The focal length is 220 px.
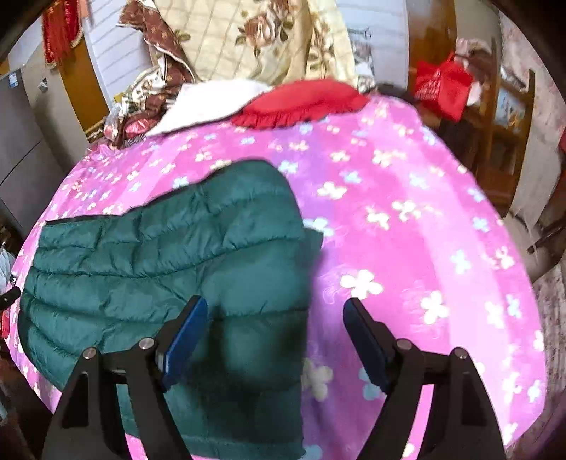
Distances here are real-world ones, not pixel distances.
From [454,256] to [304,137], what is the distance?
387mm

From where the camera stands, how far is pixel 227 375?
108 millimetres

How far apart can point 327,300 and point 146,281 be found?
17.4 centimetres

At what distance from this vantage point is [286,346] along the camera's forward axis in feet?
0.38

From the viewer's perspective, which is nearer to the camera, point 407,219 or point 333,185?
point 407,219

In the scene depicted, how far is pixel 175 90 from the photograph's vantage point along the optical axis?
29.06 inches

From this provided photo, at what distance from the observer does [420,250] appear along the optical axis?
0.754 feet

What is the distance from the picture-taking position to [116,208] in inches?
15.58

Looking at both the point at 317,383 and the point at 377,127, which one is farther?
the point at 377,127

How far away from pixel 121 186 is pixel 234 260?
51.6 cm

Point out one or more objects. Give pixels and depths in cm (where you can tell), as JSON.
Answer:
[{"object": "white cloth", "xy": [208, 103], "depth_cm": 58.7}, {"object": "cream rose-patterned quilt", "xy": [254, 39]}, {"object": "red frilled cushion", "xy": [300, 103], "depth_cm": 49.5}, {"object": "bed", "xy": [406, 219], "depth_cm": 26.3}, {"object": "dark green quilted jacket", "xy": [159, 255], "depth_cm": 17.0}]

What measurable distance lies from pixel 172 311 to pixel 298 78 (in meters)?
0.99

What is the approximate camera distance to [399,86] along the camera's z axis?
2.579 feet

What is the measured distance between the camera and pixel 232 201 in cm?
17.3

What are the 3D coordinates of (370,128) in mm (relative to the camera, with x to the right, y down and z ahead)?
(240, -279, 446)

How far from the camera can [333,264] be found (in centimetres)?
23.9

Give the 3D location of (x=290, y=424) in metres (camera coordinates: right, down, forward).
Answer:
(0.011, 0.113, 0.099)

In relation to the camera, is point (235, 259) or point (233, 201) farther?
point (233, 201)
